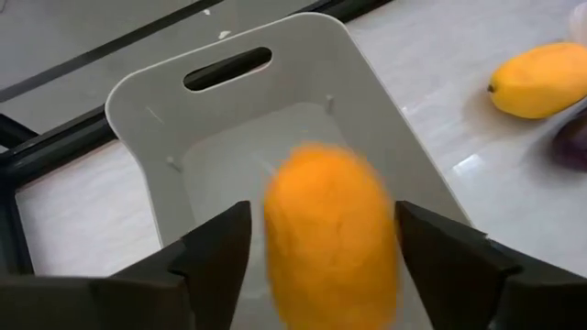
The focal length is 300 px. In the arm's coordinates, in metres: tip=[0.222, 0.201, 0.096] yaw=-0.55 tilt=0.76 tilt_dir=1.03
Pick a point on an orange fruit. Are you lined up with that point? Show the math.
Orange fruit: at (332, 236)
Where the gripper would land, going straight down: (323, 219)
Gap right in the picture ≈ 0.003 m
Gap up in the picture ≈ -0.005 m
Picture right, in the arm's axes = (cos(yaw), sin(yaw)) = (cos(-0.55), sin(-0.55)) = (0.853, -0.523)
Picture up, in the arm's axes = (-sin(yaw), cos(yaw)) = (0.523, 0.853)
Move = gap right * picture right + gap up * picture up = 0.003 * (0.853, -0.523) + (-0.005) * (0.523, 0.853) = (0.000, -0.006) m
New position = tip + move = (0.222, 0.201) + (0.000, -0.006) = (0.222, 0.195) m
Length of the move = sqrt(0.000^2 + (-0.006)^2) = 0.006 m
Lined up (within 0.02 m)? 0.006 < 0.02, so yes
